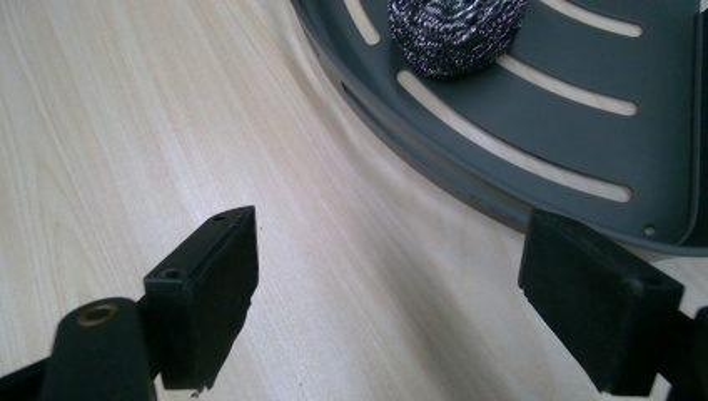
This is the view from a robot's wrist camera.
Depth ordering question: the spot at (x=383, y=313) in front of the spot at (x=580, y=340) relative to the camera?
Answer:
No
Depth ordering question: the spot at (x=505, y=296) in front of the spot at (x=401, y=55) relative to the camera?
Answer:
Yes
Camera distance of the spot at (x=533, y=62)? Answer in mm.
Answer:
175
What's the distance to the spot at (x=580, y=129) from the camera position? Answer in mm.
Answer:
164
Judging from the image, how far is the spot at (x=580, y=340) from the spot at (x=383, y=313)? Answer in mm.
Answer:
93
